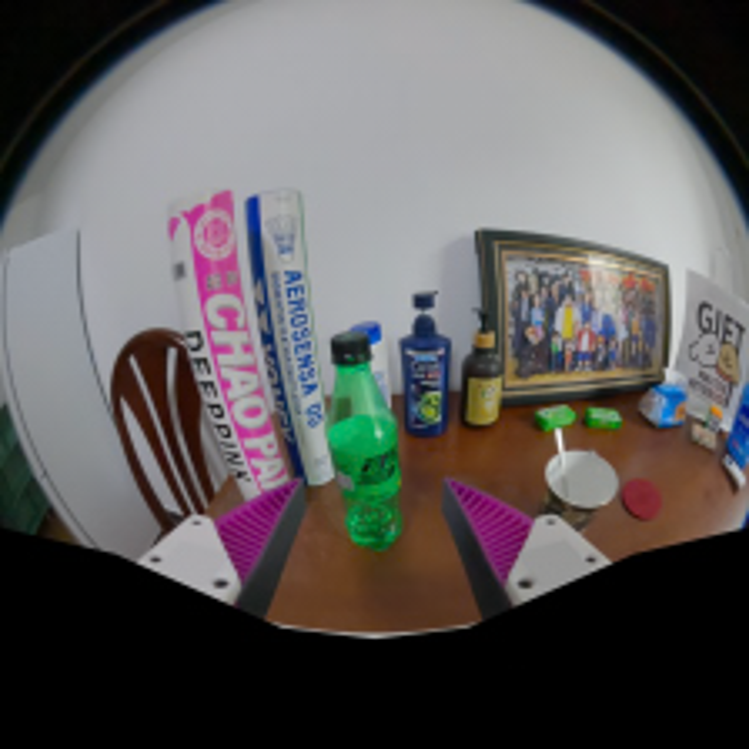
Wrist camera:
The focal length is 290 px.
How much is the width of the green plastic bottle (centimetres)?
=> 5.6 centimeters
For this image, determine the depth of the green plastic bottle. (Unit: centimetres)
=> 23.1 centimeters
